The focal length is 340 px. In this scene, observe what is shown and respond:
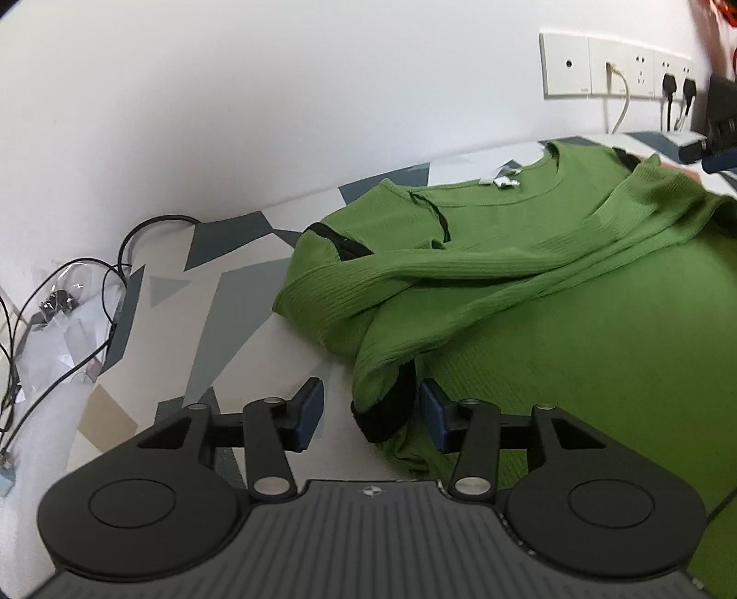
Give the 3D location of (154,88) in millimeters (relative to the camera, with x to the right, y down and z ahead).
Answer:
(-220, -223, 253)

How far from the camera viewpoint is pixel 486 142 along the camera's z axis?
1.204 feet

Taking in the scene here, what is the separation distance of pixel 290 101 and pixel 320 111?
0.033 m

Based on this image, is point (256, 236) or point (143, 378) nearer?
point (143, 378)

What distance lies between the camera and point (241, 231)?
344 millimetres

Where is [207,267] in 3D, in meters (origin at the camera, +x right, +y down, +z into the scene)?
(-0.159, -0.037, 0.315)

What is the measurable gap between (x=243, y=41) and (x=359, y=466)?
14.47 inches

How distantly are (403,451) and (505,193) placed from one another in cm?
24.6

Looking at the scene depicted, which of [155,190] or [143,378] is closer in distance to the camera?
[143,378]

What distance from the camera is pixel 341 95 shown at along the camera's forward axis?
309 mm

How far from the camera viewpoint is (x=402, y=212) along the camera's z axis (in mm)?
284

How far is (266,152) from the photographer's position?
13.18 inches

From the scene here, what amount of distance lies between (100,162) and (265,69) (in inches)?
8.58

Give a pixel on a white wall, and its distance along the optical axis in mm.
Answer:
[277, 92], 294 mm

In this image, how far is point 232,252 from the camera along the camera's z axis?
0.321m

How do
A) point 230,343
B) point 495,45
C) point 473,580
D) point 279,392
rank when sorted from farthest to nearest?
point 495,45 > point 230,343 > point 279,392 > point 473,580

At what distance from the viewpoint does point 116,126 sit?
26.6 centimetres

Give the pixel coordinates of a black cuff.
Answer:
(387, 410)

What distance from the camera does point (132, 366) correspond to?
24.9cm
